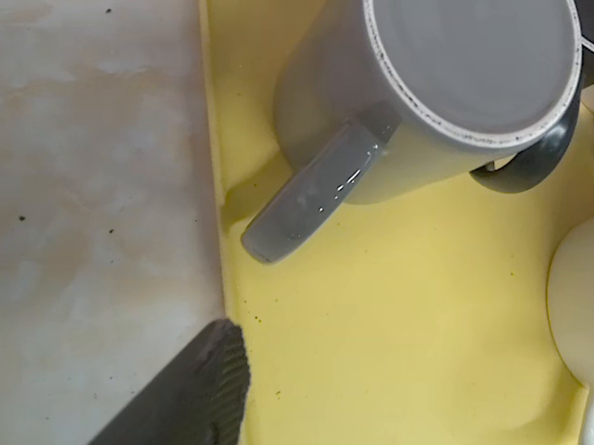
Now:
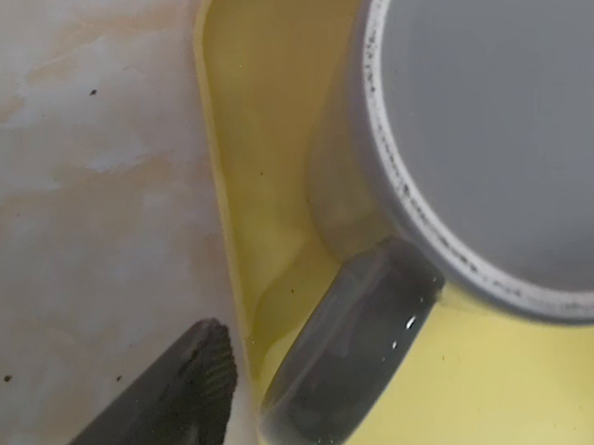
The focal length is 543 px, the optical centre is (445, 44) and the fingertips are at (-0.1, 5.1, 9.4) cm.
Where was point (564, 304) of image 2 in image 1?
[464, 135]
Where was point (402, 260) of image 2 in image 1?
[365, 117]
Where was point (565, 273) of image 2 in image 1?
[468, 119]
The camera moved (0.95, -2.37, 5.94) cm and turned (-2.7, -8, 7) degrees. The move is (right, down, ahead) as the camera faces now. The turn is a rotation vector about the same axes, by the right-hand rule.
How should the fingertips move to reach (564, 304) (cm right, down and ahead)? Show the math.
Match in image 1: (464, 135)
Lens distortion: small
Without the rotation = (464, 135) rotated by (2.7, 8, -7) degrees = (550, 102)
Parallax in y = 102 - 304 = -202 px
Pixels from centre = 102 - 44 = 58 px
Depth = (focal length * move down - pixels from centre * move ahead) / parallax = (543 * (-2.37) - 58 * 5.94) / (-202) = (-1286.91 - 344.52) / (-202) = -1631.43 / (-202) = 8.1 cm
Right of the camera: about 1.8 cm
Down from the camera: about 3.6 cm
Offset = (right, down, depth) - fingertips = (1.8, 3.6, 8.1) - (-0.1, 5.1, 9.4) = (1.9, -1.5, -1.3) cm
Would closing now pinch that exact spot? no
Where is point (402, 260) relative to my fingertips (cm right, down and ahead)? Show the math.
Match in image 1: (365, 117)
Lens distortion: small
Without the rotation = (365, 117) rotated by (2.7, 8, -7) degrees = (449, 95)
Parallax in y = 95 - 260 = -165 px
Pixels from centre = 95 - 44 = 51 px
Depth = (focal length * move down - pixels from centre * move ahead) / parallax = (543 * (-2.37) - 51 * 5.94) / (-165) = (-1286.91 - 302.94) / (-165) = -1589.85 / (-165) = 9.6 cm
Right of the camera: about -0.8 cm
Down from the camera: about 3.6 cm
Offset = (right, down, depth) - fingertips = (-0.8, 3.6, 9.6) - (-0.1, 5.1, 9.4) = (-0.7, -1.5, 0.2) cm
Would closing now pinch that exact spot? maybe
